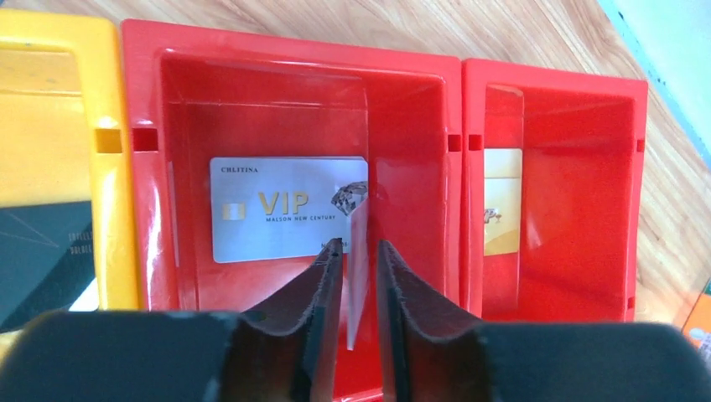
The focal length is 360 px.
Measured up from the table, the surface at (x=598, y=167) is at 2.3 inches.
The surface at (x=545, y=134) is 0.9 inches above the table.
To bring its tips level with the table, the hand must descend 2.5 inches.
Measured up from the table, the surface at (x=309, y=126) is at 0.0 inches.
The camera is 7.9 inches above the table.
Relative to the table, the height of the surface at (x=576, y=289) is 1.8 inches.
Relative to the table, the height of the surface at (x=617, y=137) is 2.8 inches.
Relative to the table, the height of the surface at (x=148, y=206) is 2.9 inches.
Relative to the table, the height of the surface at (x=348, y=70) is 3.0 inches.
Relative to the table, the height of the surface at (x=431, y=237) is 2.6 inches.
